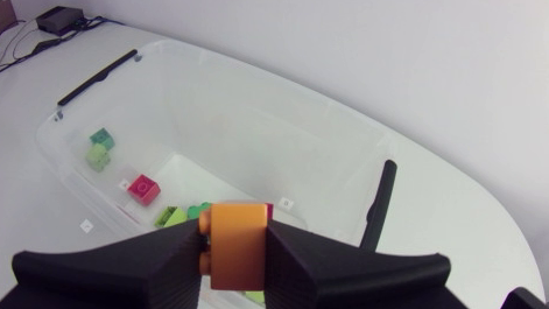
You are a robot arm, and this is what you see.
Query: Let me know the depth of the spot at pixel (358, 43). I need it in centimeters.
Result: 44.2 centimetres
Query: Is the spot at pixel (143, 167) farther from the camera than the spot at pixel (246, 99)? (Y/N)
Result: Y
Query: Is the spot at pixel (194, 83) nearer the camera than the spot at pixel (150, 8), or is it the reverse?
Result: the spot at pixel (194, 83)
